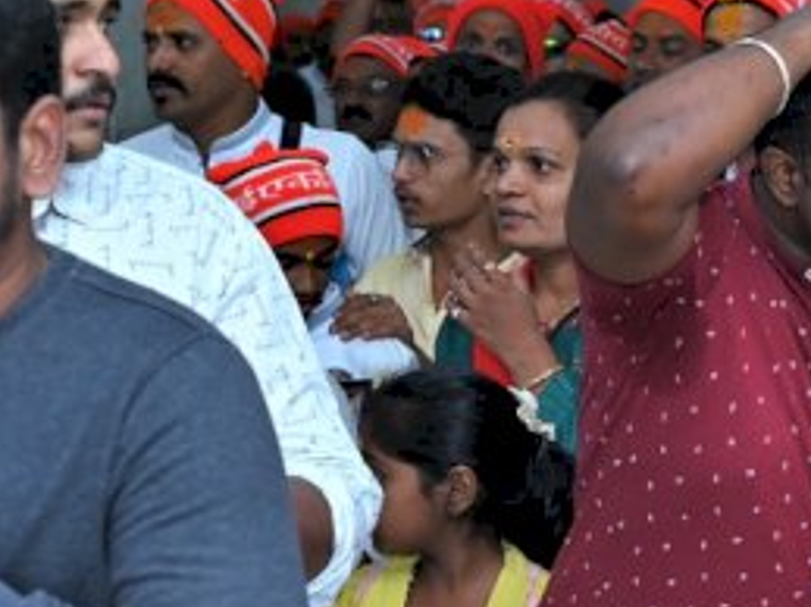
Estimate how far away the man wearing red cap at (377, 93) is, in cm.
773.0
